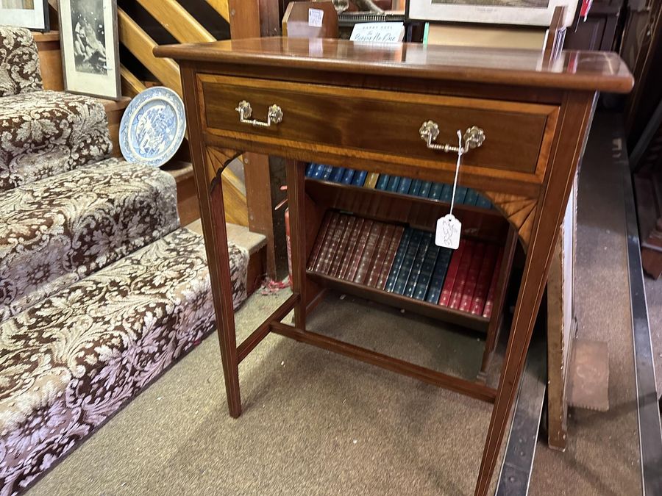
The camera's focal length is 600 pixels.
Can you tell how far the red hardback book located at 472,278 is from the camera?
That's 134.2 cm.
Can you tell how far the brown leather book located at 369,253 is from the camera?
That's 143.9 cm.
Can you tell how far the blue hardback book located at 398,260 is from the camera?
That's 141.4 cm.
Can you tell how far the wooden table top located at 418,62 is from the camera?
That's 83.2 cm.
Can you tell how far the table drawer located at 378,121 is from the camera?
That's 87.2 cm.
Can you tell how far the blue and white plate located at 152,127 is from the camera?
That's 157.7 cm.
